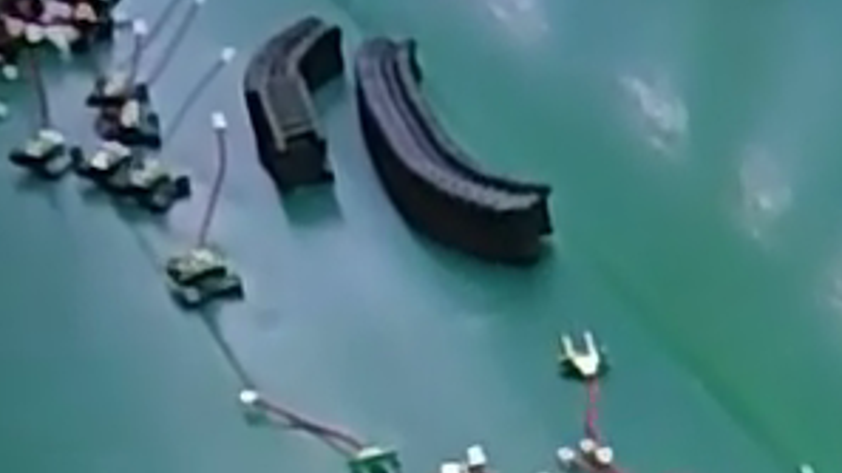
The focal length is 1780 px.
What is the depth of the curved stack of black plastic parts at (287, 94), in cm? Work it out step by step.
Edges: (304, 17), (285, 195)
Actual span ≈ 7.2 cm
Span in pixels = √((304 - 285)² + (195 - 17)²) = 179 px
Distance = focal length · actual span / span in pixels = 1780 · 7.2 / 179 = 71.6 cm
